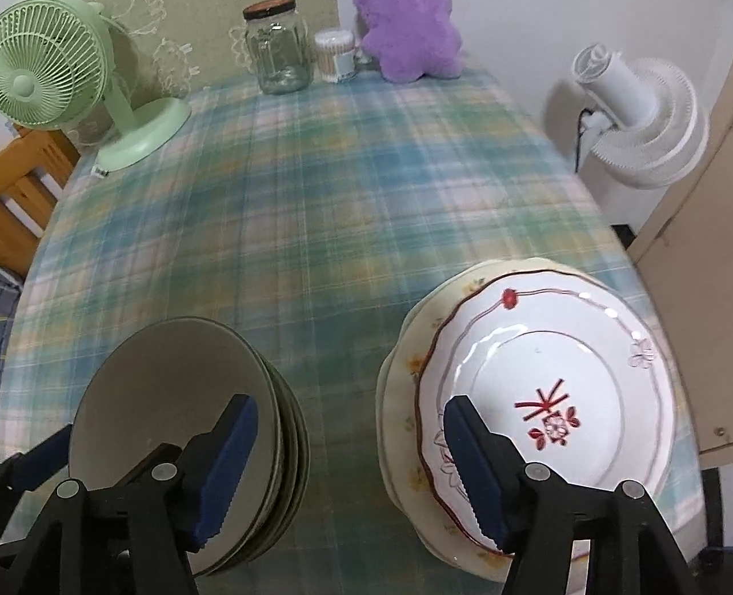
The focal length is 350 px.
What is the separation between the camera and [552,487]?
6.7cm

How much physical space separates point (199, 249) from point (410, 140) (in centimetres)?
24.7

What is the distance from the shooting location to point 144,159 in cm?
39.8

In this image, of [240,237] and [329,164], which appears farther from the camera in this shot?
[329,164]

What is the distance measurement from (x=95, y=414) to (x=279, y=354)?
0.138 metres

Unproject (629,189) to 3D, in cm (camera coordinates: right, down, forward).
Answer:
(88.1, -36.6, 89.3)

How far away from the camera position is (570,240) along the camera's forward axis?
28.4 cm

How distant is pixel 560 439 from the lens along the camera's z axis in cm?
18.1

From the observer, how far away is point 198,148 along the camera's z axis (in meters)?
0.388

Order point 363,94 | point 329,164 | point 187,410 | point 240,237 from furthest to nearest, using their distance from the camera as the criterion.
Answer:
point 363,94 > point 329,164 > point 240,237 > point 187,410

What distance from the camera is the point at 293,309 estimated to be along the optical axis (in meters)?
0.266

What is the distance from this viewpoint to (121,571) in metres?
0.057

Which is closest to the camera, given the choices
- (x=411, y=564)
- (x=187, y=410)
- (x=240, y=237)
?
(x=187, y=410)

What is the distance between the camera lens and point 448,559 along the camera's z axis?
0.143m

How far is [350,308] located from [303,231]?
0.291 feet

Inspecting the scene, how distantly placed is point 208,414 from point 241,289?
0.508 ft

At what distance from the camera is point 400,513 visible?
0.626 feet

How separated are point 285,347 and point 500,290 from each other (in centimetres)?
15.3

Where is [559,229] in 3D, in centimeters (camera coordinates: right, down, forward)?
(18.0, -6.4, 29.0)

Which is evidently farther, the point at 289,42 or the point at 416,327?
the point at 289,42

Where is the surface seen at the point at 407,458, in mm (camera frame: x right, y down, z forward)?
(22, 84, 170)

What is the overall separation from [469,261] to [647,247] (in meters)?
1.203

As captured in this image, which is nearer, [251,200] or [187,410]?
[187,410]
